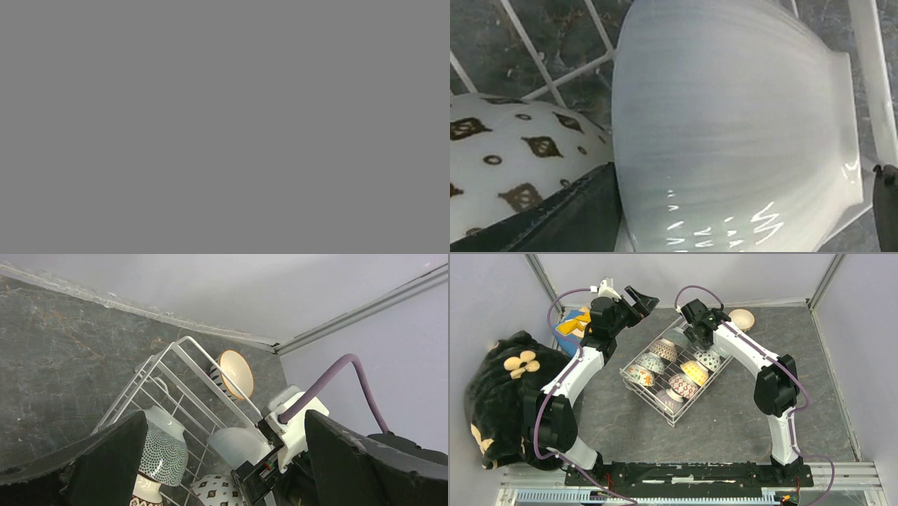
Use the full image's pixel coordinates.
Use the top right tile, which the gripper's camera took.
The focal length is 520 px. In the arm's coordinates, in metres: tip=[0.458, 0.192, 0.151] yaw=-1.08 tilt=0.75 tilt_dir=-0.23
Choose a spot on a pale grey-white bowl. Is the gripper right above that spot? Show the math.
Pale grey-white bowl: pixel (727, 142)
Going straight down, the gripper lands at: (745, 182)
Gap right in the image ≈ -0.005 m
Gap up in the image ≈ 0.013 m
Image right, in the arm's axes = (cos(yaw), sin(yaw)) = (cos(-1.08), sin(-1.08)) = (0.471, -0.882)
Image up, in the arm's axes = (-sin(yaw), cos(yaw)) = (0.882, 0.471)
Move = gap right × image right + gap up × image up = -0.005 × (0.471, -0.882) + 0.013 × (0.882, 0.471) = (0.009, 0.011) m
New position = tip + move = (0.458, 0.192) + (0.009, 0.011) = (0.467, 0.203) m
Length of the move = √(0.009² + 0.011²) = 0.014 m
Lined up (within 0.02 m)? 0.014 < 0.02, so yes
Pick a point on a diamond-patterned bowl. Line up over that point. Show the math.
Diamond-patterned bowl: pixel (475, 169)
Going straight down, the gripper lands at: (745, 182)
Gap right in the image ≈ -0.066 m
Gap up in the image ≈ 0.009 m
Image right, in the arm's axes = (cos(yaw), sin(yaw)) = (cos(-1.08), sin(-1.08)) = (0.471, -0.882)
Image up, in the arm's axes = (-sin(yaw), cos(yaw)) = (0.882, 0.471)
Move = gap right × image right + gap up × image up = -0.066 × (0.471, -0.882) + 0.009 × (0.882, 0.471) = (-0.023, 0.062) m
New position = tip + move = (0.458, 0.192) + (-0.023, 0.062) = (0.435, 0.254) m
Length of the move = √((-0.023)² + 0.062²) = 0.066 m
Lined up before moving (within 0.02 m)? 0.066 ≥ 0.02, so no
